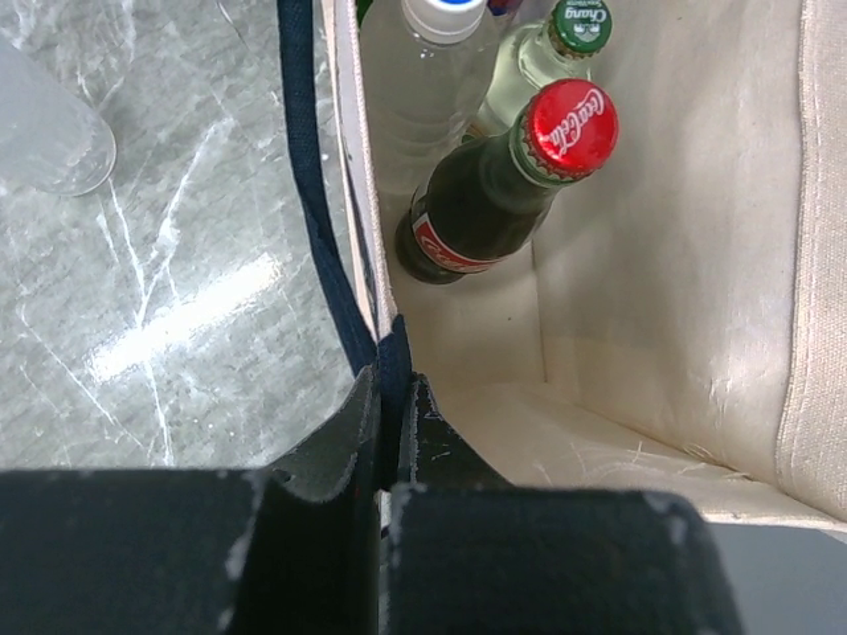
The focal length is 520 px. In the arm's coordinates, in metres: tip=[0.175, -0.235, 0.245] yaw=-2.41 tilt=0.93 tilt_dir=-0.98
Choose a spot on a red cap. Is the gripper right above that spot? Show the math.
Red cap: pixel (572, 118)
Where the gripper would land: (360, 355)
Gap right in the image ≈ 0.044 m
Gap up in the image ≈ 0.073 m
Image right, in the arm's axes = (cos(yaw), sin(yaw)) = (cos(-2.41), sin(-2.41)) = (-0.744, -0.668)
Image up, in the arm's axes = (-sin(yaw), cos(yaw)) = (0.668, -0.744)
Move = gap right × image right + gap up × image up = 0.044 × (-0.744, -0.668) + 0.073 × (0.668, -0.744) = (0.016, -0.084) m
Goal = tip + move = (0.175, -0.235) + (0.016, -0.084) = (0.191, -0.319) m
Distance to move = √(0.016² + (-0.084)²) = 0.086 m
Lined up (within 0.02 m)? 0.086 ≥ 0.02, so no
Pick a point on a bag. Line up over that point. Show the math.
Bag: pixel (657, 347)
Where the gripper would land: (360, 355)
Gap right in the image ≈ 0.134 m
Gap up in the image ≈ 0.009 m
Image right, in the arm's axes = (cos(yaw), sin(yaw)) = (cos(-2.41), sin(-2.41)) = (-0.744, -0.668)
Image up, in the arm's axes = (-sin(yaw), cos(yaw)) = (0.668, -0.744)
Move = gap right × image right + gap up × image up = 0.134 × (-0.744, -0.668) + 0.009 × (0.668, -0.744) = (-0.094, -0.096) m
Goal = tip + move = (0.175, -0.235) + (-0.094, -0.096) = (0.081, -0.331) m
Distance to move = √((-0.094)² + (-0.096)²) = 0.134 m
Already lined up (within 0.02 m)? 0.134 ≥ 0.02, so no
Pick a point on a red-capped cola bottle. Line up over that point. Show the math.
Red-capped cola bottle: pixel (486, 197)
Where the gripper would land: (360, 355)
Gap right in the image ≈ 0.036 m
Gap up in the image ≈ 0.066 m
Image right, in the arm's axes = (cos(yaw), sin(yaw)) = (cos(-2.41), sin(-2.41)) = (-0.744, -0.668)
Image up, in the arm's axes = (-sin(yaw), cos(yaw)) = (0.668, -0.744)
Move = gap right × image right + gap up × image up = 0.036 × (-0.744, -0.668) + 0.066 × (0.668, -0.744) = (0.017, -0.073) m
Goal = tip + move = (0.175, -0.235) + (0.017, -0.073) = (0.192, -0.308) m
Distance to move = √(0.017² + (-0.073)²) = 0.075 m
Already lined up (within 0.02 m)? 0.075 ≥ 0.02, so no
